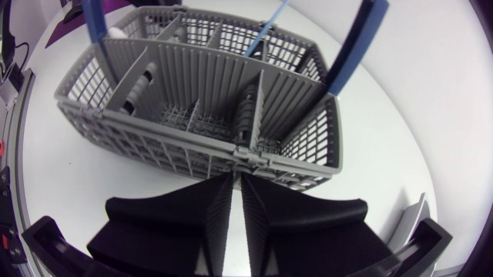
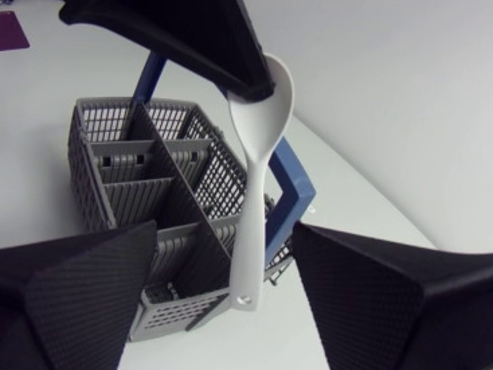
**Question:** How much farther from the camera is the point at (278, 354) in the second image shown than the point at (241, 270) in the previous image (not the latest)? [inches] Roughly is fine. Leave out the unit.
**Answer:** 6

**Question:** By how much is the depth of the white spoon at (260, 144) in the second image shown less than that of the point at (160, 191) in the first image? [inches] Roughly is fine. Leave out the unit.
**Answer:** 2

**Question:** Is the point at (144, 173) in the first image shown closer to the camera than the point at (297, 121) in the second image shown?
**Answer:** Yes

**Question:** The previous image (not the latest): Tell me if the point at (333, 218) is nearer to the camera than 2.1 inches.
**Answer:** Yes

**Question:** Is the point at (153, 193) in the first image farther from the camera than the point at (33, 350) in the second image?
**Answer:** Yes

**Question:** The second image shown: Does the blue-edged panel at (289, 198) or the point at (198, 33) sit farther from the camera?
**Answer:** blue-edged panel at (289, 198)

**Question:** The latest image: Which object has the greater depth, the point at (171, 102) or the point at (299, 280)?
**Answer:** point at (299, 280)

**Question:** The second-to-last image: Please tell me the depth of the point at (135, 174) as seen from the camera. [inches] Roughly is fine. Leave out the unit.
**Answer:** 7

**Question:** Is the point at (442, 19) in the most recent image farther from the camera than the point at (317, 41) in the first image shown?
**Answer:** Yes

